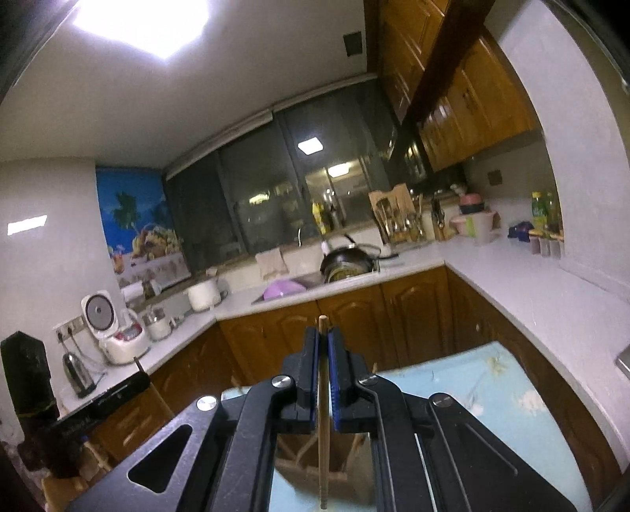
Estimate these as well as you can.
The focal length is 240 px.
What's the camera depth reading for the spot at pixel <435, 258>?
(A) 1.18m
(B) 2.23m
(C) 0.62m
(A)
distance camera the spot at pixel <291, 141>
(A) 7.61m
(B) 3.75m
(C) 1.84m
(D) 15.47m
(C)
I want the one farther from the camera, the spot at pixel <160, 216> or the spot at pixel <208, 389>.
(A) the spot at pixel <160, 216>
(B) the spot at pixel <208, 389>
(A)
